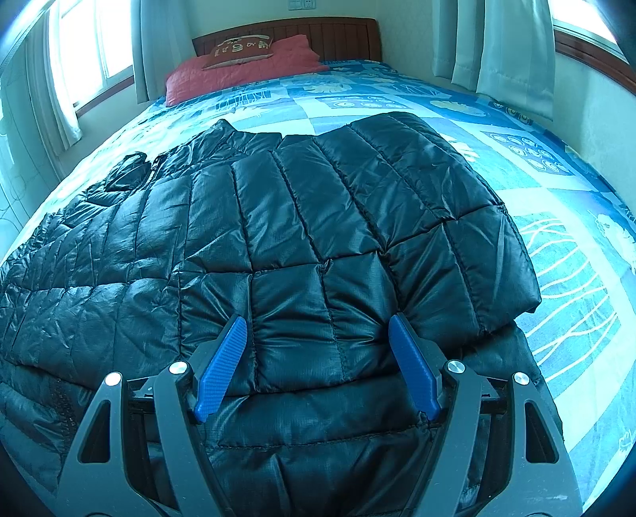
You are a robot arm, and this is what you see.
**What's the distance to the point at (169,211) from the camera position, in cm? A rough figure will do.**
Estimated at 15 centimeters.

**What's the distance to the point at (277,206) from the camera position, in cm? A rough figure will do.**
Estimated at 15 centimeters.

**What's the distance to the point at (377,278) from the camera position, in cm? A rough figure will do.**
Estimated at 12 centimeters.

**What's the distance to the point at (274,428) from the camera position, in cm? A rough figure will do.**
Estimated at 8 centimeters.

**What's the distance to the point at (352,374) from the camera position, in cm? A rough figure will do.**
Estimated at 10 centimeters.

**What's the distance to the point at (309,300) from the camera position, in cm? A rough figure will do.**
Estimated at 11 centimeters.

